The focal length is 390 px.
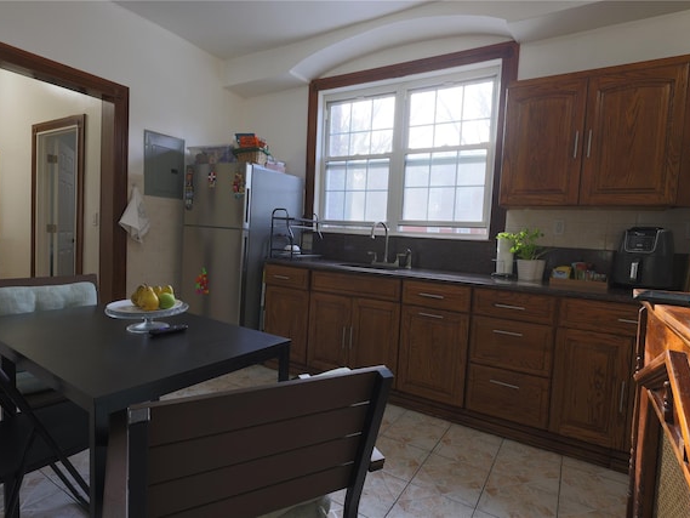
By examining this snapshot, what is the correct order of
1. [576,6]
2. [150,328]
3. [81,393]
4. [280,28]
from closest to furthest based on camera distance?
1. [81,393]
2. [150,328]
3. [576,6]
4. [280,28]

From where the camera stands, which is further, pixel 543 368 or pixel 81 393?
pixel 543 368

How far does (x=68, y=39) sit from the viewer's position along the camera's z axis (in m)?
2.86

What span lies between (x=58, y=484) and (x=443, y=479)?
177 cm

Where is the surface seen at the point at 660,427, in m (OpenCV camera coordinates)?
(0.74, 0.39, 0.89)

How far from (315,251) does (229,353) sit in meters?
2.53

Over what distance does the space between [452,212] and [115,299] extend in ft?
9.48

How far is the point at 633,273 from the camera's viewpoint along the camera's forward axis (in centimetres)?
221

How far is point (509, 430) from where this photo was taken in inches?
91.2

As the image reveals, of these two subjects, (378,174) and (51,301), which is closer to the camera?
(51,301)

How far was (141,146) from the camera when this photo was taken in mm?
3367

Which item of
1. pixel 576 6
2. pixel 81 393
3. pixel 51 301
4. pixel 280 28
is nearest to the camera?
pixel 81 393

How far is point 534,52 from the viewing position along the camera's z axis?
277cm

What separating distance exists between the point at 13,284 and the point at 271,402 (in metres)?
1.86

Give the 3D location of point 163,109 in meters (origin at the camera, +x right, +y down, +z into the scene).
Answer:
(-1.61, -1.33, 3.51)

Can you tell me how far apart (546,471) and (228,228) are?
2.79 meters

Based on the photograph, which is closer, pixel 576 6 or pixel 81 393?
pixel 81 393

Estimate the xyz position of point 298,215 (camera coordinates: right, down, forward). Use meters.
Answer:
(-0.45, -0.43, 3.82)

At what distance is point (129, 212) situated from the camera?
3263 millimetres

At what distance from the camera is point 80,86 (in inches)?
117

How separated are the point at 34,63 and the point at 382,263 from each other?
2818mm

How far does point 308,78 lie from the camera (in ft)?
12.3

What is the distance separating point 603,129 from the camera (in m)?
2.26
